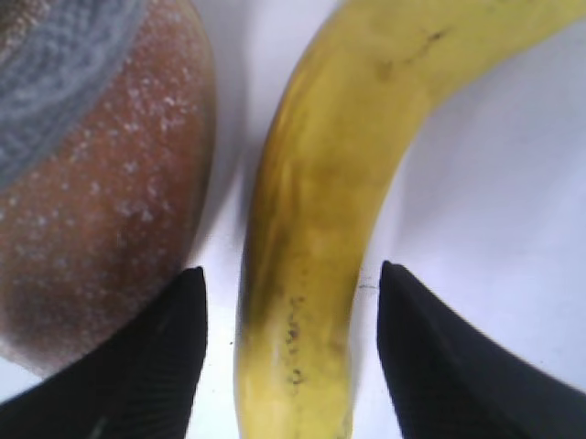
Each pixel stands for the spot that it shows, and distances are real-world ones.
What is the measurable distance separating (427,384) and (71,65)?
0.298 ft

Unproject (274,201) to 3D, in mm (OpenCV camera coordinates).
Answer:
(-5, 0, 106)

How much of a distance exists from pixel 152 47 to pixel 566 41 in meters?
0.110

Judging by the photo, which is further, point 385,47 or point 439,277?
point 439,277

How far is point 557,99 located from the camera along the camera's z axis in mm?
129

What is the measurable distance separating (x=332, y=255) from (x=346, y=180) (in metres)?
0.019

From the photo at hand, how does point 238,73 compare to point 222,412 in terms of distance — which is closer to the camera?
point 238,73

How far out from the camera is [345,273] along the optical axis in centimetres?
11.2

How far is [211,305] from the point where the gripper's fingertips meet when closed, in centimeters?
4.7

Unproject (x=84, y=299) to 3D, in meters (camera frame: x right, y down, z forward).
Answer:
(-0.045, 0.020, 0.096)

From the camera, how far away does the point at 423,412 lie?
0.281 feet

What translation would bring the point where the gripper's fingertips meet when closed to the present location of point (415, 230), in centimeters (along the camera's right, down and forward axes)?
(3.9, -1.7, 2.2)

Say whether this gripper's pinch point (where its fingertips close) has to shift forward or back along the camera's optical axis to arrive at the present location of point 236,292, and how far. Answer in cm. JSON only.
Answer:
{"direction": "forward", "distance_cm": 3.4}

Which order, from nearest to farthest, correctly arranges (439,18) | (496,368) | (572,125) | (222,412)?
(496,368), (439,18), (572,125), (222,412)

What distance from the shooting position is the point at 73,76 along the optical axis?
8.8 cm

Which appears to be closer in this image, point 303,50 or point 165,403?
point 165,403

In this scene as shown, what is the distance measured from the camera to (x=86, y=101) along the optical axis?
88 millimetres

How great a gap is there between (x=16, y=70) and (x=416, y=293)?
0.303 ft

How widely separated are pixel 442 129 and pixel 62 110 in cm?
10.1

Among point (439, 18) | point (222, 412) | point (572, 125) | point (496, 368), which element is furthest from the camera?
point (222, 412)

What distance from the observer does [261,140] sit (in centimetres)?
14.0

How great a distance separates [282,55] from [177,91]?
1.82 inches

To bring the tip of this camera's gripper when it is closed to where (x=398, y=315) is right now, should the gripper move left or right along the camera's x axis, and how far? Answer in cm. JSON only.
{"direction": "right", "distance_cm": 2.4}

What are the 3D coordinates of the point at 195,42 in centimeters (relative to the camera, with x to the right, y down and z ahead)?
(-2.3, -3.8, 10.6)

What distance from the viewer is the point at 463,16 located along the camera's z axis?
97 mm

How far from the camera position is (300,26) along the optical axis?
0.131 metres

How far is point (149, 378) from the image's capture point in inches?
2.99
